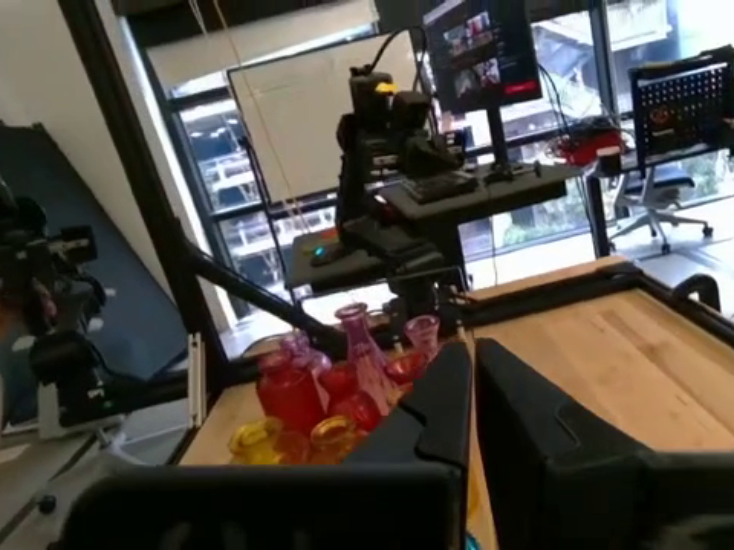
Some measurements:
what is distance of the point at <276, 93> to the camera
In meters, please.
3.31

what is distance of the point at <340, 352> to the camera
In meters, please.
0.85

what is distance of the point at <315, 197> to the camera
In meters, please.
3.49

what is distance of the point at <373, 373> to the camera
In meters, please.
0.48

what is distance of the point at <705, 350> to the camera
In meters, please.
0.57

